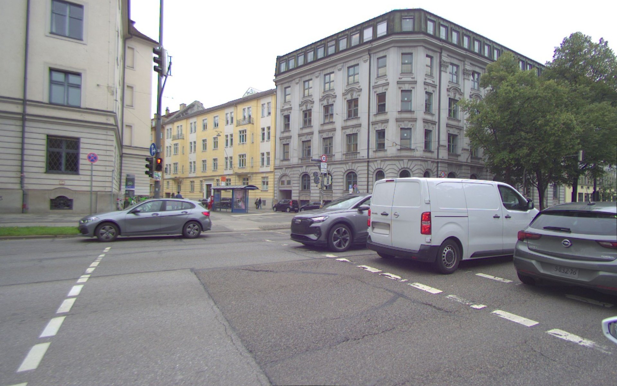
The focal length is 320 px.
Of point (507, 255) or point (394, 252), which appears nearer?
point (507, 255)

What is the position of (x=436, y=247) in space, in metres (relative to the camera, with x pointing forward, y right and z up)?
(6.08, 2.41, -0.96)

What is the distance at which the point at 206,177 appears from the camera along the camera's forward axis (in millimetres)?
59986

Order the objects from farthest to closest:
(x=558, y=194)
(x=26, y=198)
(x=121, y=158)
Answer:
(x=558, y=194) → (x=121, y=158) → (x=26, y=198)

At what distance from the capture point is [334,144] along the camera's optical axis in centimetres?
4115

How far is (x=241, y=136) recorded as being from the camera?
178 ft

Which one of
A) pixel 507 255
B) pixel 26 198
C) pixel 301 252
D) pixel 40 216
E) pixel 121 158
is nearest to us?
pixel 507 255

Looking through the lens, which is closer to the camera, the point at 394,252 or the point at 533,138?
the point at 394,252

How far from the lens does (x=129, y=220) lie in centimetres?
1098

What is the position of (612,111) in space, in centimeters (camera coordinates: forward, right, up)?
(2731, 2605, 693)

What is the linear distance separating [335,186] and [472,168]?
1769 cm

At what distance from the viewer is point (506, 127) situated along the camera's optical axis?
89.7ft

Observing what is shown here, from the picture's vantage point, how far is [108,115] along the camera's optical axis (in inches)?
821

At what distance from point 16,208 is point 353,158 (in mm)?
30668

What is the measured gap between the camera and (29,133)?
61.8 feet

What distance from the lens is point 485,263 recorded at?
710cm

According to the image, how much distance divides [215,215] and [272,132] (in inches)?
1518

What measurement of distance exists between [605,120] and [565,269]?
108 ft

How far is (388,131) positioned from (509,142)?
12.4 meters

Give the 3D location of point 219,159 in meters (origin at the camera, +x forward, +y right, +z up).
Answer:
(57.67, -16.60, 6.27)

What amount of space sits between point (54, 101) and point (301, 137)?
2932cm

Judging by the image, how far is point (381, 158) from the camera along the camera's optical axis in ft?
120

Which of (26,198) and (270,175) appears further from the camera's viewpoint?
(270,175)
